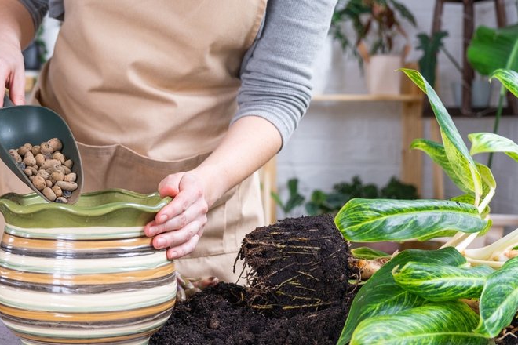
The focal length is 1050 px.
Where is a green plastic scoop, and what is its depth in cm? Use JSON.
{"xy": [34, 133], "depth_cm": 125.1}
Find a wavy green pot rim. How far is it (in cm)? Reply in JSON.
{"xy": [82, 210], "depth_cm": 99.8}
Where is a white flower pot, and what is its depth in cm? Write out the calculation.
Pixel: (383, 74)
Edge pixels: (381, 94), (385, 55)
Apparent size = sqrt((385 - 381)**2 + (94 - 55)**2) = 39 px
Real size ~ 11.1 cm
Distance = focal length * real size / apparent size = 1050 * 11.1 / 39 = 298.8 cm
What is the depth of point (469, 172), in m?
1.107
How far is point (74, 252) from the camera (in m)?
1.003
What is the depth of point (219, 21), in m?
1.498
